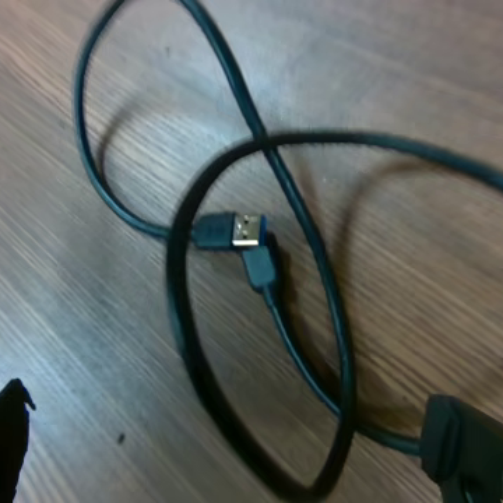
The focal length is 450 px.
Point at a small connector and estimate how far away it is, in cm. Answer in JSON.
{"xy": [225, 231], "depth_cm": 18.1}
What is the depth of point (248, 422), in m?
0.175
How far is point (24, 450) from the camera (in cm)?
9.6
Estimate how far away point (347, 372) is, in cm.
16.4
